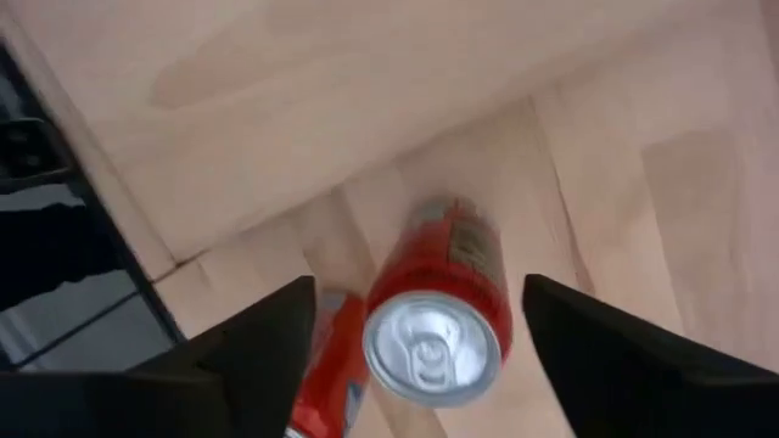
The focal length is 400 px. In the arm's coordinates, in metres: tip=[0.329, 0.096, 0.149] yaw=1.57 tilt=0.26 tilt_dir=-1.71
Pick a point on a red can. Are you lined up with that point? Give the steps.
Red can: pixel (436, 336)
Spot straight below the gripper: (465, 175)
Offset right in the picture ≈ 0.000 m
Offset up in the picture ≈ -0.037 m
Picture right, in the arm's axes = (cos(yaw), sin(yaw)) = (cos(1.57), sin(1.57)) = (0.001, 1.000)
Picture up, in the arm's axes = (-sin(yaw), cos(yaw)) = (-1.000, 0.001)
Move = offset right × picture right + offset up × picture up = 0.000 × (0.001, 1.000) + (-0.037) × (-1.000, 0.001) = (0.037, 0.000) m
Target = tip + move = (0.329, 0.096) + (0.037, 0.000) = (0.366, 0.096) m
Length of the move = √(0.037² + 0.000²) = 0.037 m
Lined up (within 0.02 m)? 0.037 ≥ 0.02, so no
